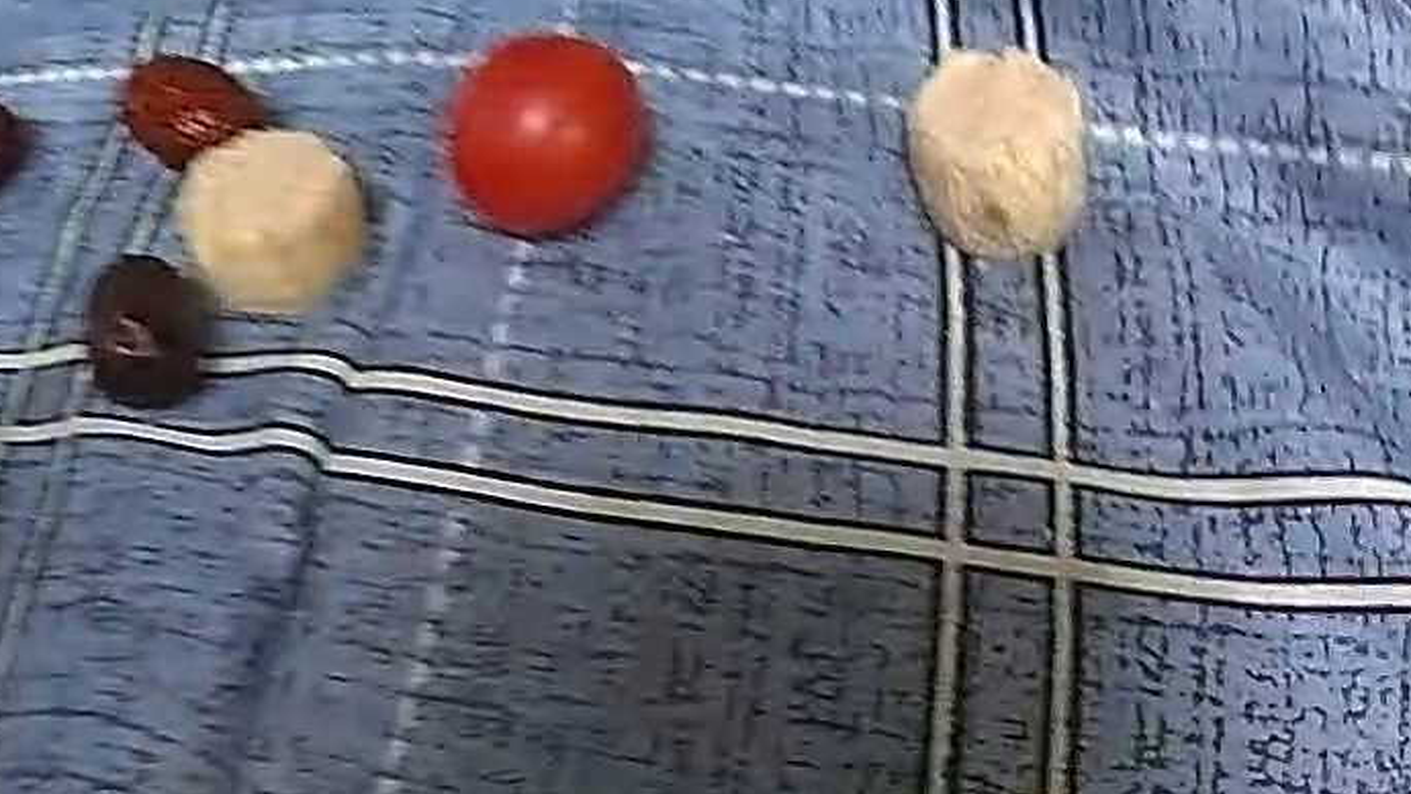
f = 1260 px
To tow the dark round fruit @ [150, 324] further from the centre of the photo, which side of it should the rope be tied to, right or left?
Answer: left
Would you need to subtract from the dark round fruit @ [150, 324]'s x-coordinate to reach the centre's x?
Answer: no
From the camera's view, can you rule out the pale cylindrical chunk @ [1003, 119] being to the right of the tomato @ [547, 119]?
Answer: no
Compared with the tomato @ [547, 119], which side edge of the frame is the pale cylindrical chunk @ [1003, 119] farther from, left or right?
Answer: left
Which is safer from a crop that removes the top part of the photo, the pale cylindrical chunk @ [1003, 119] or the dark round fruit @ [150, 324]?
Answer: the dark round fruit
